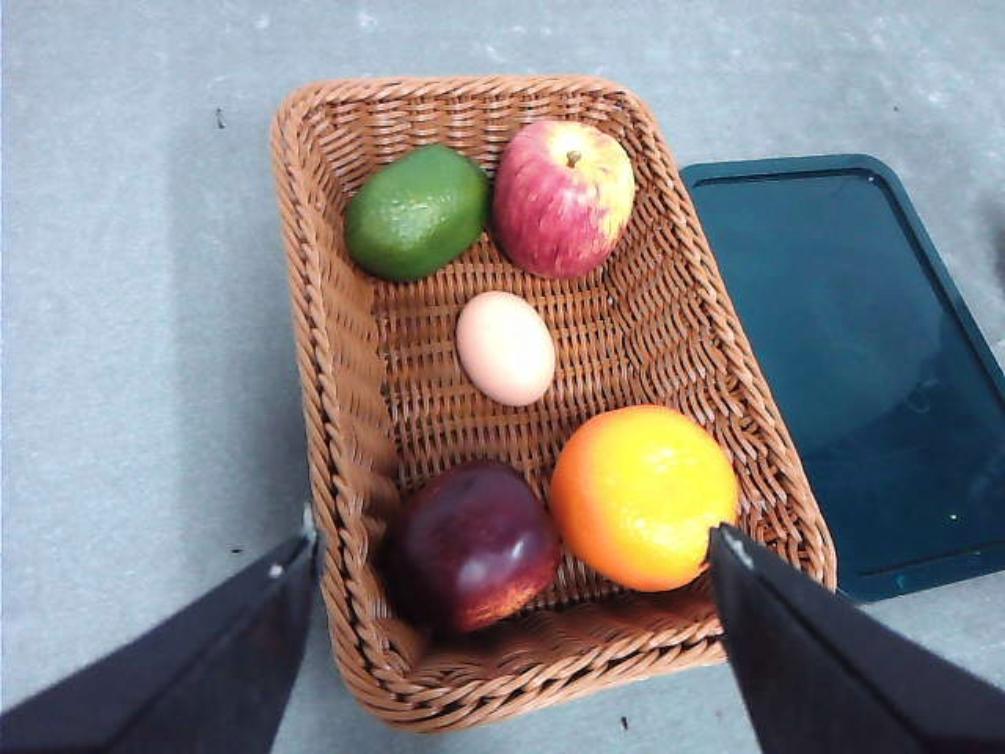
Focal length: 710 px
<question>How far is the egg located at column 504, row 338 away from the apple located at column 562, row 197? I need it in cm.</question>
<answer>7.2</answer>
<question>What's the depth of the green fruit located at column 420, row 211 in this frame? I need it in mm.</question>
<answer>336</answer>
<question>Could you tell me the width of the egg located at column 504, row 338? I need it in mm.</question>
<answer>42</answer>
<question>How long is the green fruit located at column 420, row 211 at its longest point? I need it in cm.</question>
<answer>7.8</answer>
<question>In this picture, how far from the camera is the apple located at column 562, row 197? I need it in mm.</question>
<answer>334</answer>
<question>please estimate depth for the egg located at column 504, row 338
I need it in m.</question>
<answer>0.326</answer>
